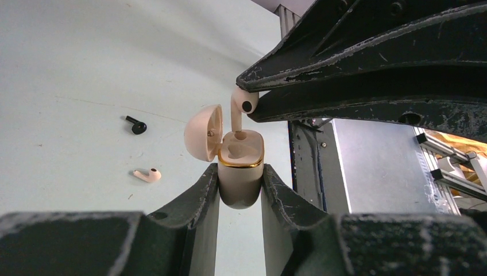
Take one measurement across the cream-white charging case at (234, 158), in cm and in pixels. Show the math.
Real span: about 5.0 cm
Endpoints: (201, 110), (259, 193)
Apparent span = sqrt((259 - 201)^2 + (193 - 110)^2) = 101 px
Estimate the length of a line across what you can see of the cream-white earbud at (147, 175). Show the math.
Real span: about 2.8 cm
Endpoints: (137, 177), (161, 174)
Apparent span = sqrt((161 - 137)^2 + (177 - 174)^2) = 24 px
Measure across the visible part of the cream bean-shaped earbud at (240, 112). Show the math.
Real span: about 2.2 cm
Endpoints: (236, 132), (246, 91)
Apparent span = sqrt((246 - 236)^2 + (132 - 91)^2) = 42 px
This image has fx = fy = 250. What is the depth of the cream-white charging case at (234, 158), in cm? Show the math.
Distance from the camera = focal length * real span / apparent span = 250 * 5.0 / 101 = 12.4 cm
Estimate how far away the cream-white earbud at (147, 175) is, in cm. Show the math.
Distance from the camera = focal length * real span / apparent span = 250 * 2.8 / 24 = 29.2 cm
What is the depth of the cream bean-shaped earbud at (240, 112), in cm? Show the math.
Distance from the camera = focal length * real span / apparent span = 250 * 2.2 / 42 = 13.1 cm
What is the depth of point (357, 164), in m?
0.536
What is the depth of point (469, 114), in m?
0.103
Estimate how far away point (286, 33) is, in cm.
64.4
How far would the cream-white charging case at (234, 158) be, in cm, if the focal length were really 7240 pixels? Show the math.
Distance from the camera = focal length * real span / apparent span = 7240 * 5.0 / 101 = 358.4 cm
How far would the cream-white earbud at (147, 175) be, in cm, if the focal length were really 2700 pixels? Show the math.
Distance from the camera = focal length * real span / apparent span = 2700 * 2.8 / 24 = 315.0 cm
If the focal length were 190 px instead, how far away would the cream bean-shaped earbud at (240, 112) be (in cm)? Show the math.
Distance from the camera = focal length * real span / apparent span = 190 * 2.2 / 42 = 10.0 cm
